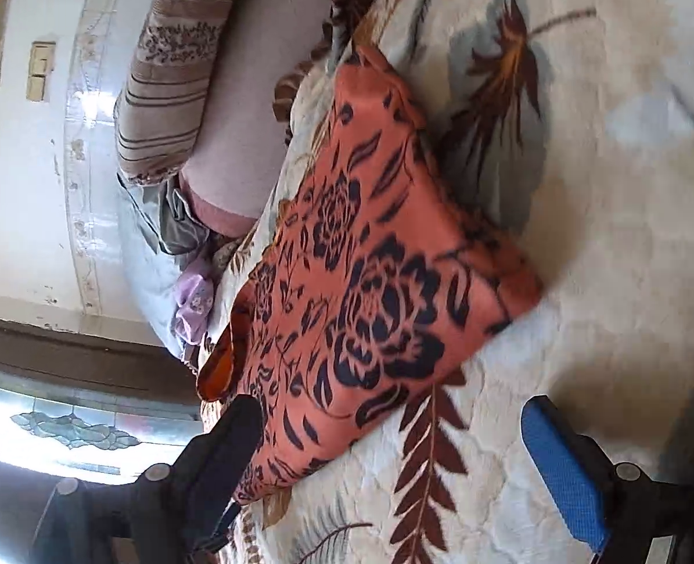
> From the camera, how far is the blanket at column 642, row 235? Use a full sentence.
The blanket at column 642, row 235 is at a depth of 8.3 centimeters.
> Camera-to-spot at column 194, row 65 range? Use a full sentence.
The spot at column 194, row 65 lies at roughly 42.3 centimeters from the camera.
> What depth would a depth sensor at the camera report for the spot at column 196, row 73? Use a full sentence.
The depth of the spot at column 196, row 73 is 43.9 centimeters.
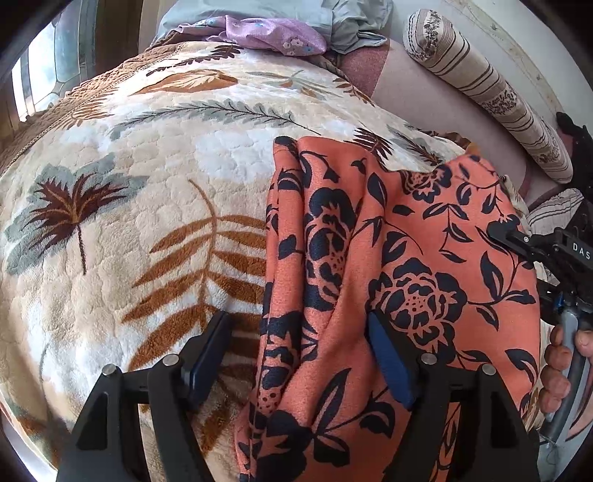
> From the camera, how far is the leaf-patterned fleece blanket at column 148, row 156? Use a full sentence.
The leaf-patterned fleece blanket at column 148, row 156 is at a depth of 15.5 centimeters.
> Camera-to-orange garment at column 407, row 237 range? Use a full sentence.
The orange garment at column 407, row 237 lies at roughly 14.2 centimeters from the camera.
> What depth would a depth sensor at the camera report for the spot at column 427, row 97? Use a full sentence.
The depth of the spot at column 427, row 97 is 39.9 centimeters.
